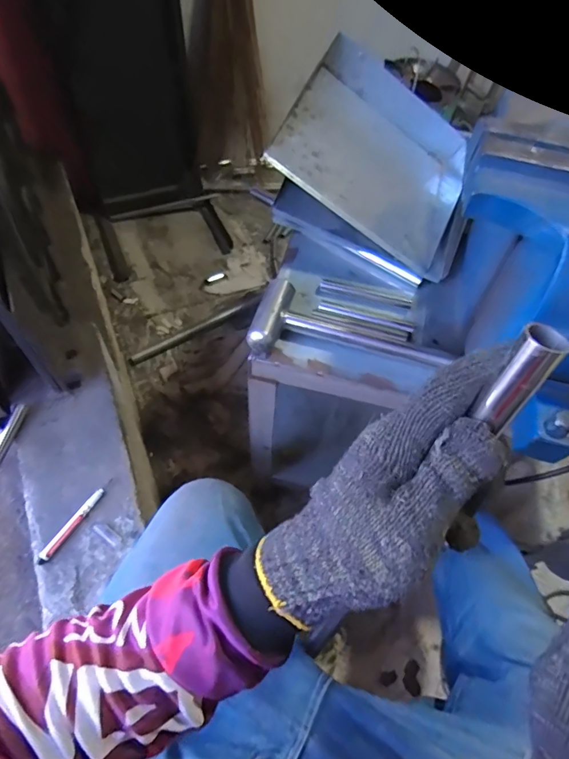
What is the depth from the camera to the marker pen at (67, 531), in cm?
59.9
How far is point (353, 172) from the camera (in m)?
0.64
